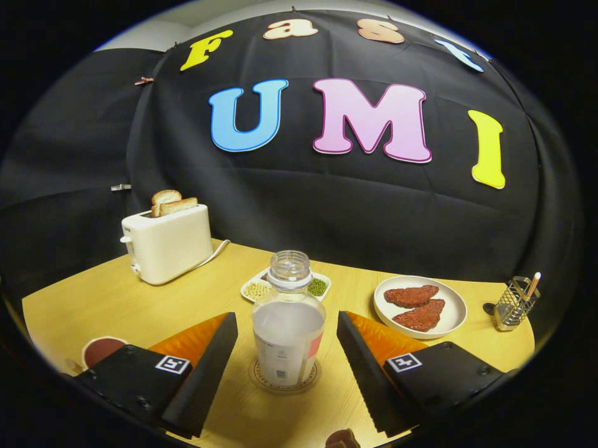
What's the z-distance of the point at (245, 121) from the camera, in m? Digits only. 0.573
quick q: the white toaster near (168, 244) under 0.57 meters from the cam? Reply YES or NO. YES
